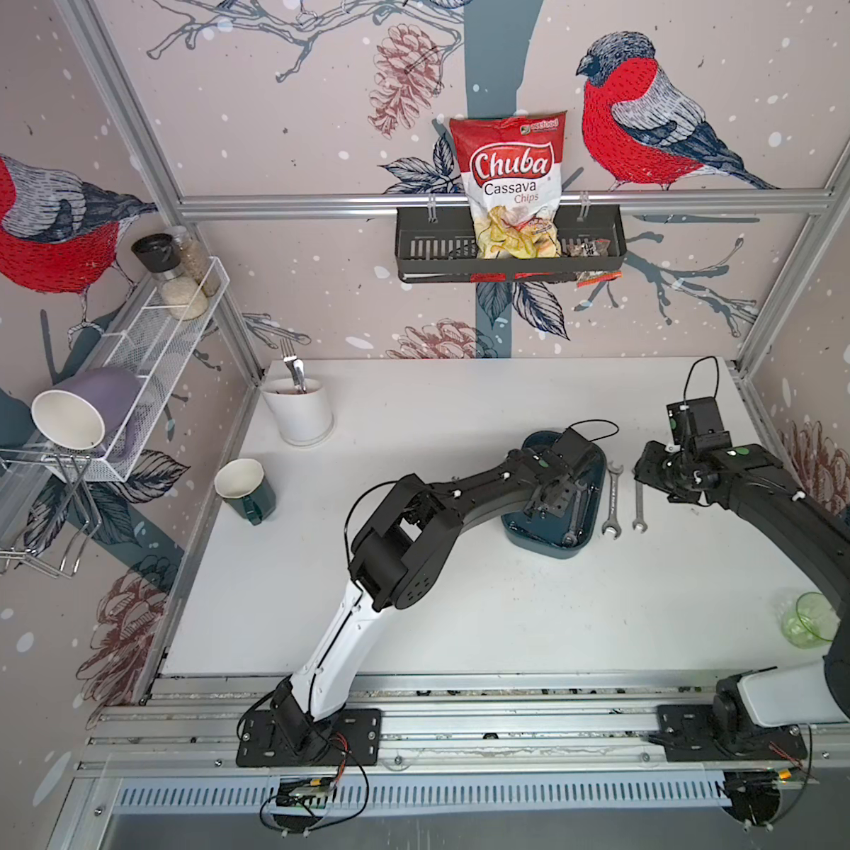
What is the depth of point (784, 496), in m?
0.55
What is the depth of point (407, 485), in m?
0.59
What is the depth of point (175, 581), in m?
0.96
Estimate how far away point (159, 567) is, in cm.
91.7
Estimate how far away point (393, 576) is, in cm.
56.4
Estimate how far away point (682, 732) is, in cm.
74.3
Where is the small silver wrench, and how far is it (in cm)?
(639, 522), 97.2 cm
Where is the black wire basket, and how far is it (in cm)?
(433, 244), 96.1 cm
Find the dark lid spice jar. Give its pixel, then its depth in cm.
(160, 253), 79.3 cm
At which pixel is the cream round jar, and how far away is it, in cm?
(183, 297), 84.7 cm
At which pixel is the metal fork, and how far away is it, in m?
(295, 363), 1.077 m
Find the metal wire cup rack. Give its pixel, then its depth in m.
(35, 509), 0.675 m
